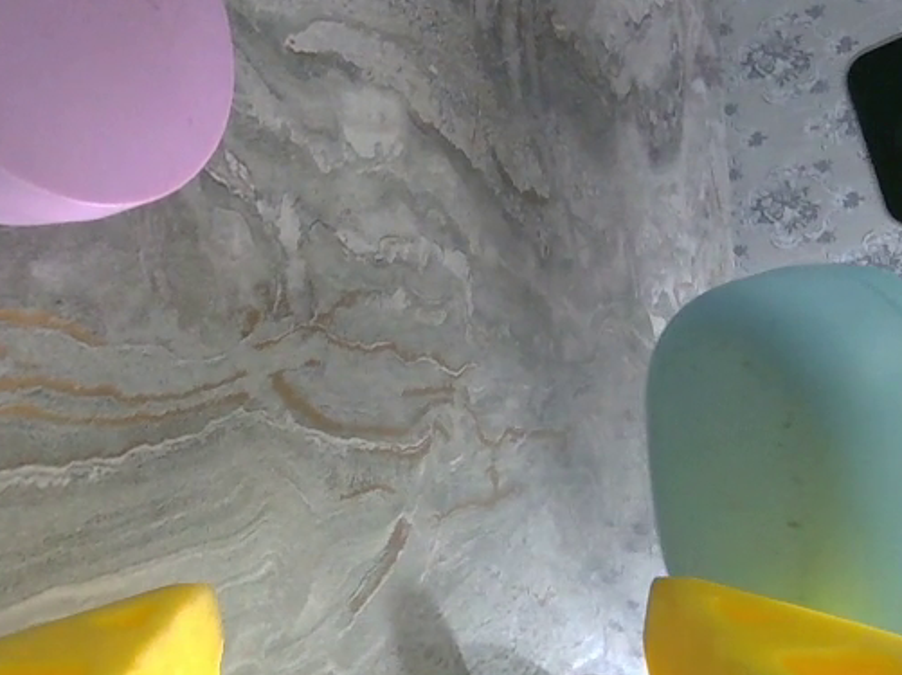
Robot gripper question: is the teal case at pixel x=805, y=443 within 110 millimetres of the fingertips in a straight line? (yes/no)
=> Yes
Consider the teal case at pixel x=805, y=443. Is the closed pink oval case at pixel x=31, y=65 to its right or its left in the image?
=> Left
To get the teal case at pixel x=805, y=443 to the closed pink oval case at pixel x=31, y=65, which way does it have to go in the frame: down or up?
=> Up
